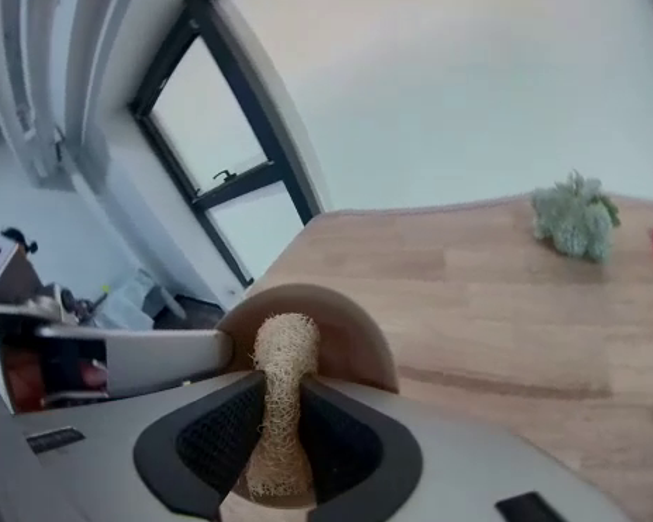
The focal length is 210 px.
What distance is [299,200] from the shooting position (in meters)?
0.922

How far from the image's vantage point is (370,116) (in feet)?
2.234

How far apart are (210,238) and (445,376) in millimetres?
1584

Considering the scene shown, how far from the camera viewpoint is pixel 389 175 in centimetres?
80.5

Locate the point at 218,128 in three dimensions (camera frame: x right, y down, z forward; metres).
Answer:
(-0.521, -0.685, 0.886)

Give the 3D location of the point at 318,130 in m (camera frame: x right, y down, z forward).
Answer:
(-0.016, -0.524, 0.779)

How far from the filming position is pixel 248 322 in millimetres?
123

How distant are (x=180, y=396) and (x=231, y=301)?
5.532 ft

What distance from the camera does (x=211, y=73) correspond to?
26.62 inches

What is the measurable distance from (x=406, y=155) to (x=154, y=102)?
1.383 m

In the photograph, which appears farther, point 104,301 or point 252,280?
point 252,280

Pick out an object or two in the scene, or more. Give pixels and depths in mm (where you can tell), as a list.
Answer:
- bowl [353, 327]
- tan loofah scrubber [283, 386]: 98 mm

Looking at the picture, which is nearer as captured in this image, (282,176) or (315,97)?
(315,97)

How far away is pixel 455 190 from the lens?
0.738 metres

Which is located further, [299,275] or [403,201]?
[403,201]

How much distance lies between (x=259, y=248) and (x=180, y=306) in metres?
1.358

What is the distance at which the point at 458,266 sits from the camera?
309 millimetres

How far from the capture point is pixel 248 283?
1695 millimetres
